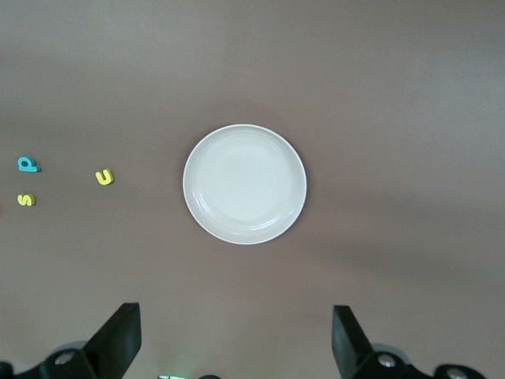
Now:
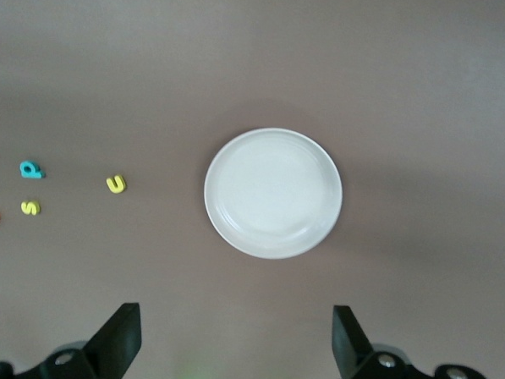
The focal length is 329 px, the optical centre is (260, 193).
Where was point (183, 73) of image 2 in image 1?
[165, 76]
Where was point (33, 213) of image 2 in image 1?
[28, 205]
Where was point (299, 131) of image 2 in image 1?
[267, 127]
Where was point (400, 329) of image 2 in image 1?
[369, 315]
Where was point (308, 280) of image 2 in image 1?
[281, 267]
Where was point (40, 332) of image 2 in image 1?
[31, 321]
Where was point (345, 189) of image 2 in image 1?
[311, 180]
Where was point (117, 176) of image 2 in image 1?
[105, 169]
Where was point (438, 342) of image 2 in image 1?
[405, 327]
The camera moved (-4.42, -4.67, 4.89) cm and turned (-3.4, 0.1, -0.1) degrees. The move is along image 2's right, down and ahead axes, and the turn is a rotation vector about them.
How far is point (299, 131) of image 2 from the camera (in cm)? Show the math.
Match in image 1: (267, 127)
Lens distortion: small
Without the rotation = (267, 127) rotated by (3.4, -0.1, 0.1) degrees = (267, 106)
Shift in x = 267 - 299 = -32 px
Pixels from centre = 267 - 260 = 7 px
Depth = (focal length * move right - pixels from centre * move ahead) / shift = (329 * (-4.42) - 7 * 4.89) / (-32) = (-1454.18 - 34.23) / (-32) = -1488.41 / (-32) = 46.5 cm
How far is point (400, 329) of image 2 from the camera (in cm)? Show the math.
Match in image 1: (369, 315)
Lens distortion: small
Without the rotation = (369, 315) rotated by (3.4, -0.1, 0.1) degrees = (366, 293)
Shift in y = 293 - 329 = -36 px
Pixels from centre = 293 - 193 = 100 px
Depth = (focal length * move down - pixels from centre * move ahead) / shift = (329 * (-4.67) - 100 * 4.89) / (-36) = (-1536.43 - 489) / (-36) = -2025.43 / (-36) = 56.3 cm
